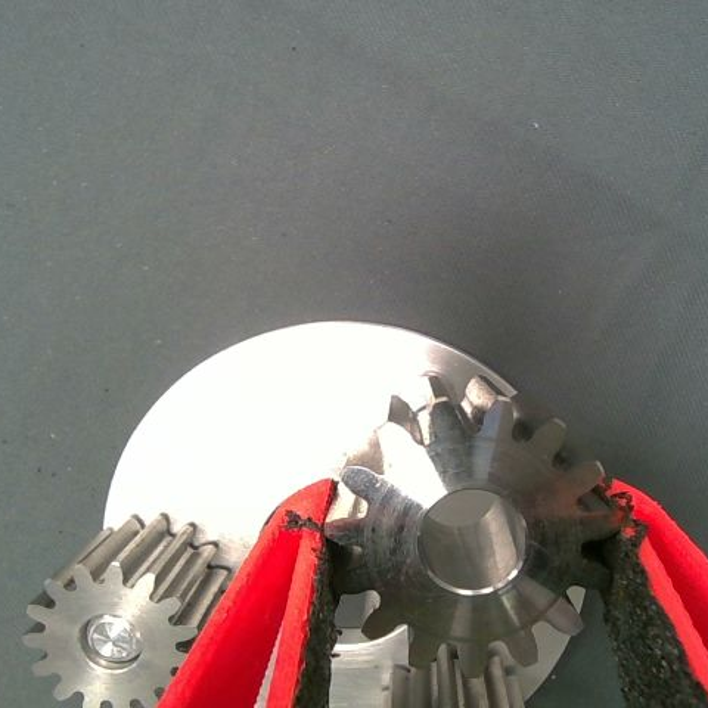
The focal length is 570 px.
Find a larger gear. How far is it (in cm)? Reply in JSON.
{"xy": [502, 567], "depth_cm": 7.7}
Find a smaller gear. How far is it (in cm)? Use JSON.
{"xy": [118, 612], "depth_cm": 13.0}
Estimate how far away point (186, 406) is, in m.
0.151
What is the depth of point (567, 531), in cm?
7.8
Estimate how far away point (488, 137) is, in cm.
15.0
